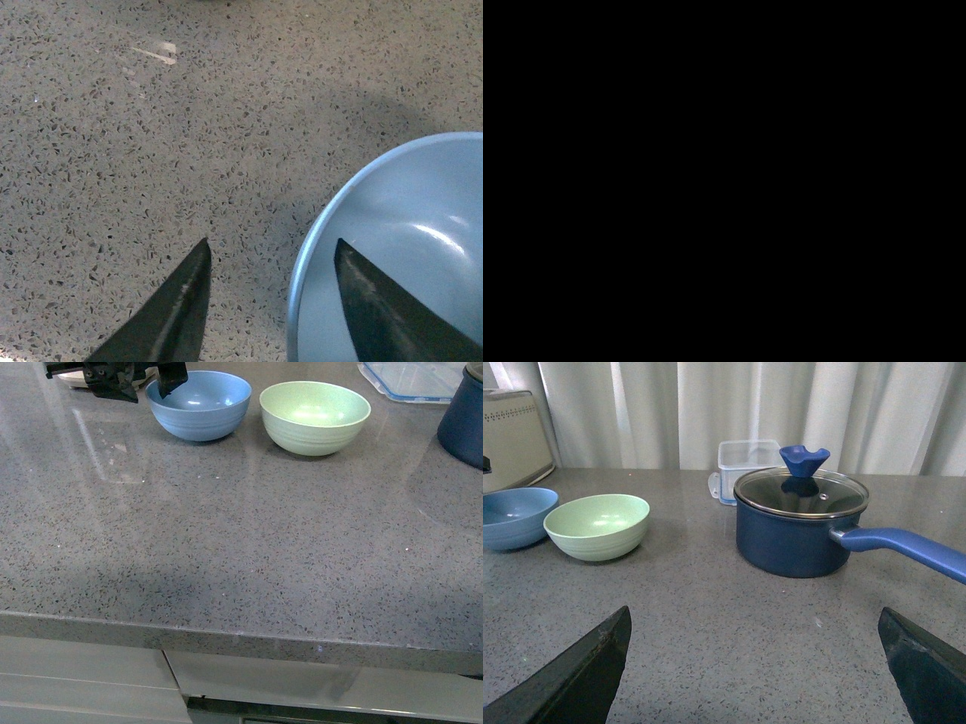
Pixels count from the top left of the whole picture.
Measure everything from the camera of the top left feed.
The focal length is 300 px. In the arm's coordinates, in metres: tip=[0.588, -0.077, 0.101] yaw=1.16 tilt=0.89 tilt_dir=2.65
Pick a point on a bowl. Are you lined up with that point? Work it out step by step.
Bowl: pixel (408, 219)
Where the gripper would land, going straight down: (248, 262)
Offset right in the picture ≈ 0.071 m
Offset up in the picture ≈ 0.019 m
Picture right, in the arm's axes = (cos(yaw), sin(yaw)) = (cos(1.16), sin(1.16)) = (0.399, 0.917)
Picture up, in the arm's axes = (-sin(yaw), cos(yaw)) = (-0.917, 0.399)
Move = offset right × picture right + offset up × picture up = 0.071 × (0.399, 0.917) + 0.019 × (-0.917, 0.399) = (0.011, 0.073) m
Goal = tip + move = (0.588, -0.077) + (0.011, 0.073) = (0.599, -0.004) m
Length of the move = √(0.011² + 0.073²) = 0.074 m
Lined up (within 0.02 m)? 0.074 ≥ 0.02, so no
